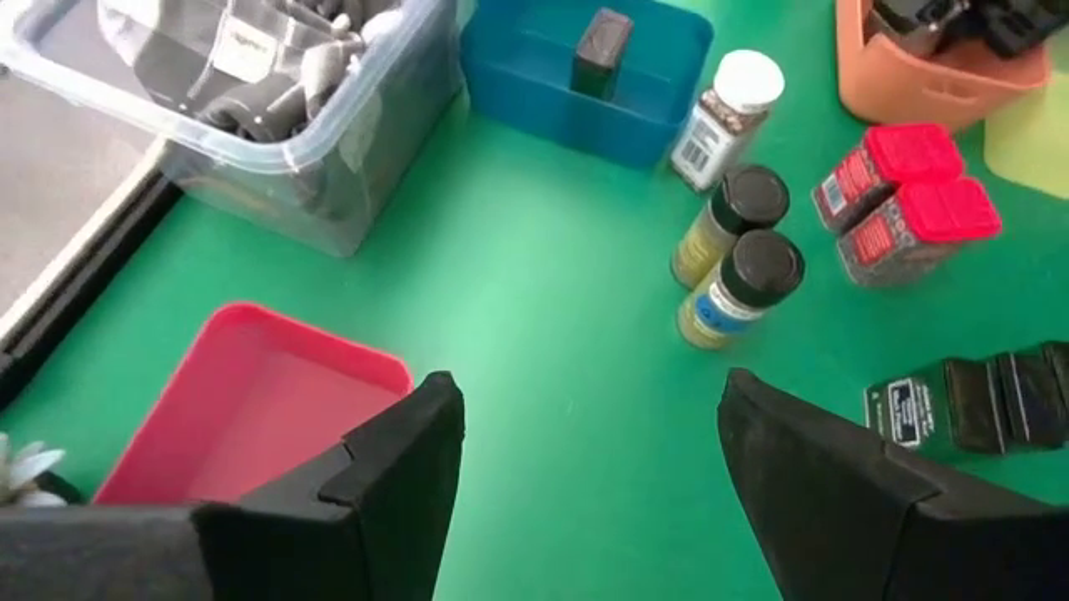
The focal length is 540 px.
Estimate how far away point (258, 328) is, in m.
0.335
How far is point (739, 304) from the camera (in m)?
0.331
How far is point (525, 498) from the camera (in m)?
0.357
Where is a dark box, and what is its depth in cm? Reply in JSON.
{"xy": [603, 47], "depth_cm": 39.5}
